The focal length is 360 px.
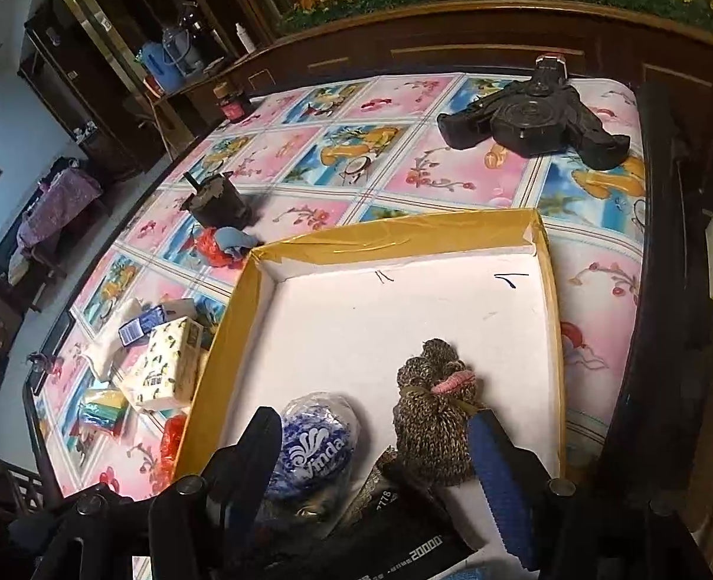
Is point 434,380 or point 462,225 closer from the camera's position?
point 434,380

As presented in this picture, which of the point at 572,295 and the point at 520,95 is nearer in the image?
the point at 572,295

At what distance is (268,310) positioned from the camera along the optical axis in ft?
1.012

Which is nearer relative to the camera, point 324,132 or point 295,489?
point 295,489

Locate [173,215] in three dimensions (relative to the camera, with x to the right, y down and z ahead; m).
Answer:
(-0.290, -0.123, 0.520)

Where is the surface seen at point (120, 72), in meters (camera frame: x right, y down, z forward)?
(-1.629, -1.553, 1.787)

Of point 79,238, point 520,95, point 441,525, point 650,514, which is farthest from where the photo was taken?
point 79,238

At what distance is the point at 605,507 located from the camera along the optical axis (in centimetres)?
5.9

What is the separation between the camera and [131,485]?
0.260 m

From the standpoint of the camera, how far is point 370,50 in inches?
45.49

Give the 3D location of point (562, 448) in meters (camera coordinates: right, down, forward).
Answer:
(0.095, 0.071, 0.137)

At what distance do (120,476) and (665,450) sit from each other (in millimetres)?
445

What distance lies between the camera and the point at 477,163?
12.89 inches

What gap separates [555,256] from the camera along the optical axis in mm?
234

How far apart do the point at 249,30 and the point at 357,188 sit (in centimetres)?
152.6

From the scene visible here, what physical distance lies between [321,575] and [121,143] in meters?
4.232

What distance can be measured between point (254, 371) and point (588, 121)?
0.374m

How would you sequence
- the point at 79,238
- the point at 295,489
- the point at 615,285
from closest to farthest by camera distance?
the point at 295,489, the point at 615,285, the point at 79,238

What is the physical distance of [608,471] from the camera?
0.144 m

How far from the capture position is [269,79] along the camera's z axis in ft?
4.772

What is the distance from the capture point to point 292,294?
0.308 m

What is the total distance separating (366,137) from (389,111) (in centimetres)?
6.4

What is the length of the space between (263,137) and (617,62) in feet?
3.271
